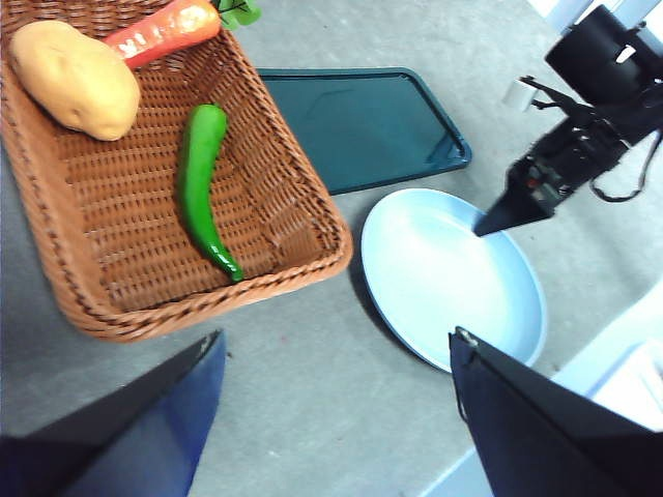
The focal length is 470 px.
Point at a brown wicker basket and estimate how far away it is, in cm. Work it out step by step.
Position in the image: (301, 250)
Edge pixels: (28, 214), (286, 126)
Span in pixels = √((286 − 28)² + (214 − 126)²) = 273 px
Physical span ≈ 20.0 cm
Depth = focal length × physical span / span in pixels = 470 × 20.0 / 273 = 34.4 cm
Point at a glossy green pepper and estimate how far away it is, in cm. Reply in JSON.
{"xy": [199, 186], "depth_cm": 35.7}
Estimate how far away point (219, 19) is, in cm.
40.6
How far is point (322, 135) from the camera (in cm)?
49.5
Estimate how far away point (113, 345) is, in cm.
30.7
